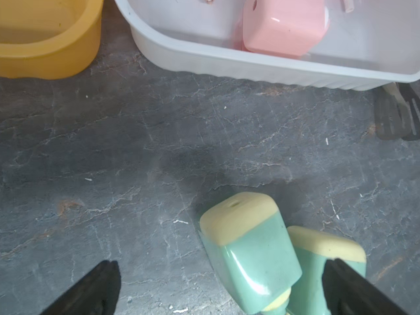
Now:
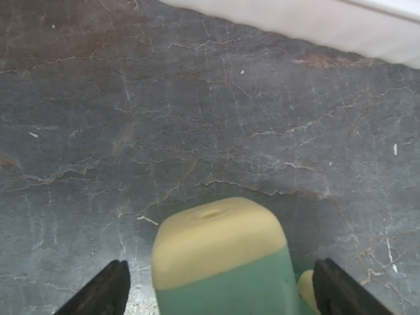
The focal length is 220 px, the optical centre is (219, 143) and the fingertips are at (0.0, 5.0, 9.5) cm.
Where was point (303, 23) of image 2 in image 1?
[260, 75]
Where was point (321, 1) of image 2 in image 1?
[271, 69]
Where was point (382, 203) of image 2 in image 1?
[324, 177]
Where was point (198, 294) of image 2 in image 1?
[242, 244]
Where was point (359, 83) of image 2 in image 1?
[299, 102]
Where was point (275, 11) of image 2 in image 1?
[242, 72]
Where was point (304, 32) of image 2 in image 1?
[261, 79]
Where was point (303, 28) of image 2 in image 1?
[260, 77]
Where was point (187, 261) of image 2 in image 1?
[233, 229]
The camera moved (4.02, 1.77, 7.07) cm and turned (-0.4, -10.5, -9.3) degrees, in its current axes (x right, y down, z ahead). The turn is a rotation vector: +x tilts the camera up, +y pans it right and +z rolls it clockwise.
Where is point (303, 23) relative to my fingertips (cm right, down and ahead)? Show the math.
In image 1: (260, 75)
Lens distortion: small
With the camera's turn undone = (260, 75) rotated by (0.4, 10.5, 9.3) degrees = (315, 81)
Parallax in y = 81 − 23 = 58 px
Pixels from centre = 81 − 143 = -62 px
Depth = (focal length × move down − pixels from centre × move ahead) / parallax = (220 × 1.77 − (-62) × 7.07) / 58 = (389.4 − (-438.34)) / 58 = 827.74 / 58 = 14.3 cm
Right of the camera ≈ 5.5 cm
Down from the camera ≈ -7.3 cm
From the fingertips = (right, down, depth) − fingertips = (5.5, -7.3, 14.3) − (0.0, 5.0, 9.5) = (5.5, -12.3, 4.8) cm
Between the fingers? no
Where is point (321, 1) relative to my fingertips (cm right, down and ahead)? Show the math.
In image 1: (271, 69)
Lens distortion: small
With the camera's turn undone = (271, 69) rotated by (0.4, 10.5, 9.3) degrees = (329, 76)
Parallax in y = 76 − 1 = 75 px
Pixels from centre = 76 − 143 = -67 px
Depth = (focal length × move down − pixels from centre × move ahead) / parallax = (220 × 1.77 − (-67) × 7.07) / 75 = (389.4 − (-473.69)) / 75 = 863.09 / 75 = 11.5 cm
Right of the camera ≈ 5.4 cm
Down from the camera ≈ -7.0 cm
From the fingertips = (right, down, depth) − fingertips = (5.4, -7.0, 11.5) − (0.0, 5.0, 9.5) = (5.4, -12.0, 2.0) cm
Between the fingers? no
